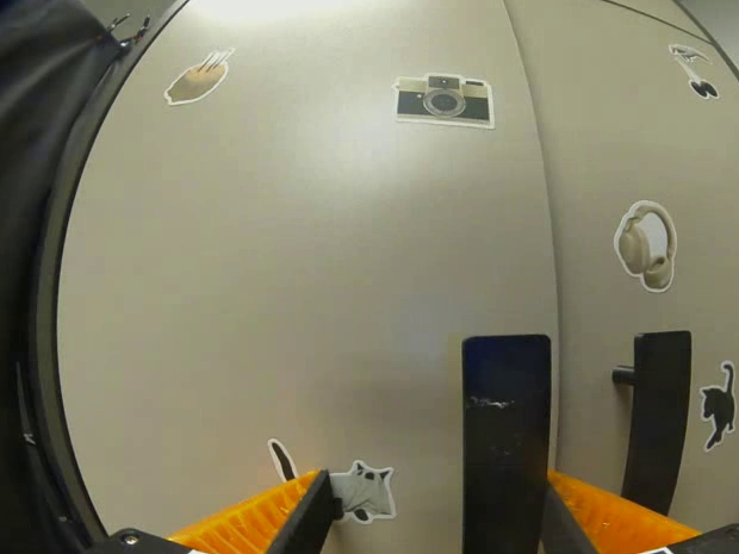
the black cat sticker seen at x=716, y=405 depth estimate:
12.5 cm
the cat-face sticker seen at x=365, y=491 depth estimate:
13.5 cm
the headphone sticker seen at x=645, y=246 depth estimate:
14.7 cm
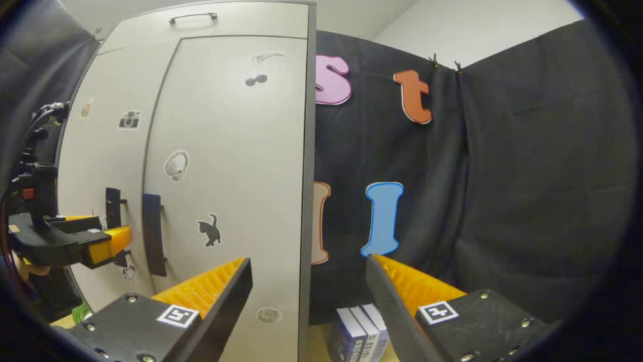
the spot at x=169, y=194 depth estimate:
27.4 cm
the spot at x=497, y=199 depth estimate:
68.4 cm
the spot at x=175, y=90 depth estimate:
28.2 cm
